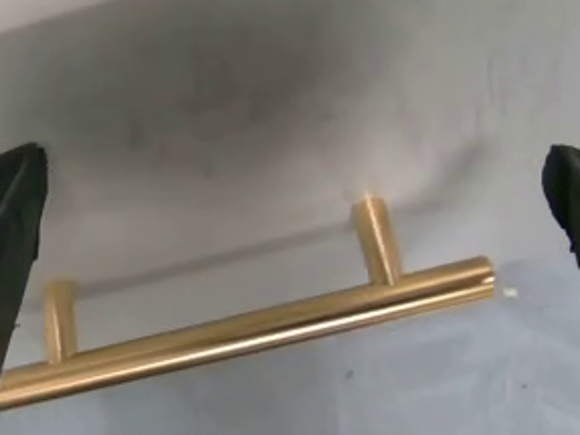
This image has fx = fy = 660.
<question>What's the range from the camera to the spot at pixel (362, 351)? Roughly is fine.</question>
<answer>Around 60 centimeters.</answer>
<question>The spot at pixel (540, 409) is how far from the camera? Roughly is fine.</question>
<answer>Looks like 58 centimeters.</answer>
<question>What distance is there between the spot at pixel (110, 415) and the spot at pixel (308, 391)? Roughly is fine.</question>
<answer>Best guess: 19 centimeters.</answer>
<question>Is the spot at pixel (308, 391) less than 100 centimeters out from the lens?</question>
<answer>yes</answer>
